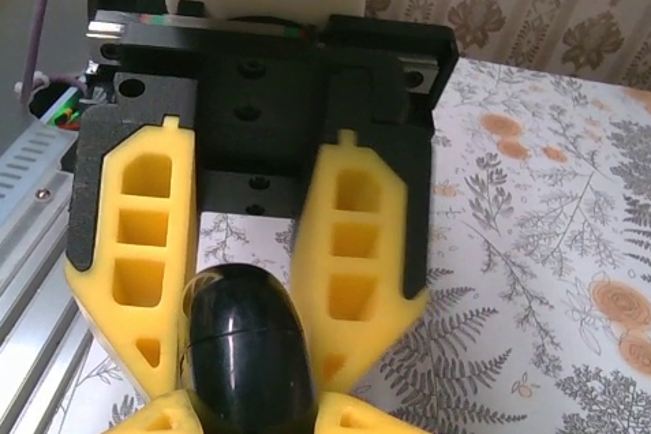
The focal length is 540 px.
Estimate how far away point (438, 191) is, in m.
0.421
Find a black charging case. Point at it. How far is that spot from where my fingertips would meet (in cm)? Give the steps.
Where the fingertips would meet: at (256, 426), depth ≈ 9.3 cm
Black charging case: at (243, 388), depth ≈ 8.3 cm
Ahead = object depth - fingertip depth = 8.3 - 9.3 = -1.0 cm
Right of the fingertips ≈ -0.2 cm
Down from the fingertips ≈ -1.0 cm
Distance = √(ahead² + right² + down²) = √((-1.0)² + (-0.2)² + (-1.0)²) = 1.4 cm
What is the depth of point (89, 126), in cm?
12.3
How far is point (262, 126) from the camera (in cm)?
14.9
